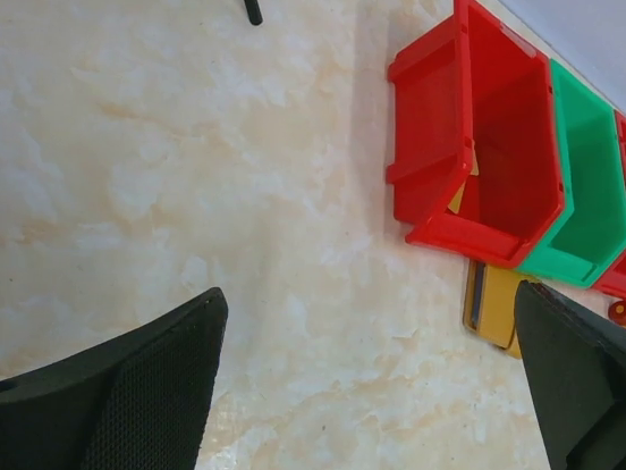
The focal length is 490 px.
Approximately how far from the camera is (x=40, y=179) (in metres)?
0.24

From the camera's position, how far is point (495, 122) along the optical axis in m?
0.43

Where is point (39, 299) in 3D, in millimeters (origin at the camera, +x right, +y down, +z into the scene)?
(-119, 28, 231)

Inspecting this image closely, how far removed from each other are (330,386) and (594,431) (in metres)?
0.22

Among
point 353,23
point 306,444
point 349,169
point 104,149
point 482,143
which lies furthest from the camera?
point 482,143

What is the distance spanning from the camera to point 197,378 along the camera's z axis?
0.13 metres

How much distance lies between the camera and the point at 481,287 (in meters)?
0.38

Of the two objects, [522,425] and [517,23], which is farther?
[517,23]

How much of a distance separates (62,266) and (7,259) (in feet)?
0.07

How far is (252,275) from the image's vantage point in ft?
0.95

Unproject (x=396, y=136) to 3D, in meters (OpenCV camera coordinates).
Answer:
(0.067, -0.078, 0.382)

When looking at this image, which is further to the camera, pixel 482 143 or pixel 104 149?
pixel 482 143

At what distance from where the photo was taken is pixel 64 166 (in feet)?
0.81

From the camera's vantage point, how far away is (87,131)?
10.14 inches

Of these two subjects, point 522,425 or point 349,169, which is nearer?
point 349,169

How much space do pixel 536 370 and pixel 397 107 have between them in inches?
11.75

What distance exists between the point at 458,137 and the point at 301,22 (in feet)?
0.47

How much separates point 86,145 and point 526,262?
1.049ft

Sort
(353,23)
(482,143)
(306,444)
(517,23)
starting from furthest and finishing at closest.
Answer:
(517,23) → (482,143) → (353,23) → (306,444)

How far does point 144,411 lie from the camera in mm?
99

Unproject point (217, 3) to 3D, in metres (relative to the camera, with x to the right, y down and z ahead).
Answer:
(-0.059, -0.145, 0.316)

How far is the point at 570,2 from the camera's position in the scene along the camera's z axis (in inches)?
21.47

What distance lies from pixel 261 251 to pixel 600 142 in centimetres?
37.0
